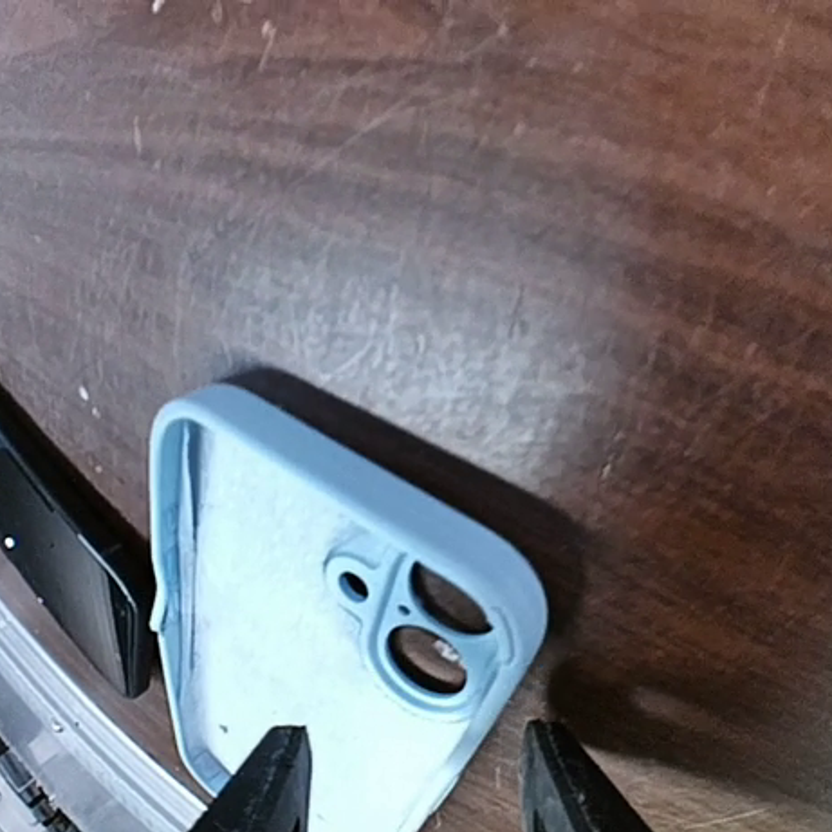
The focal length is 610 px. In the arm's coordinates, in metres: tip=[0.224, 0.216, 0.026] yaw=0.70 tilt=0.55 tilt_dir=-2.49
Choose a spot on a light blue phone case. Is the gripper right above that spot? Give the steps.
Light blue phone case: at (332, 616)
Spot straight below the gripper: (450, 709)
Offset right in the image ≈ -0.025 m
Offset up in the image ≈ 0.013 m
Image right, in the arm's axes = (cos(yaw), sin(yaw)) = (cos(0.70), sin(0.70)) = (0.765, 0.644)
Image up, in the arm's axes = (-sin(yaw), cos(yaw)) = (-0.644, 0.765)
Move = offset right × image right + offset up × image up = -0.025 × (0.765, 0.644) + 0.013 × (-0.644, 0.765) = (-0.027, -0.006) m
New position = tip + move = (0.224, 0.216) + (-0.027, -0.006) = (0.197, 0.210) m
Length of the move = √((-0.027)² + (-0.006)²) = 0.028 m
Lined up (within 0.02 m)? 0.028 ≥ 0.02, so no
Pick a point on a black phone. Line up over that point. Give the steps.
Black phone: at (36, 515)
Spot straight below the gripper: (450, 709)
Offset right in the image ≈ -0.132 m
Offset up in the image ≈ 0.005 m
Image right, in the arm's axes = (cos(yaw), sin(yaw)) = (cos(0.70), sin(0.70)) = (0.765, 0.644)
Image up, in the arm's axes = (-sin(yaw), cos(yaw)) = (-0.644, 0.765)
Move = offset right × image right + offset up × image up = -0.132 × (0.765, 0.644) + 0.005 × (-0.644, 0.765) = (-0.104, -0.081) m
New position = tip + move = (0.224, 0.216) + (-0.104, -0.081) = (0.120, 0.135) m
Length of the move = √((-0.104)² + (-0.081)²) = 0.132 m
Lined up already (within 0.02 m)? 0.132 ≥ 0.02, so no
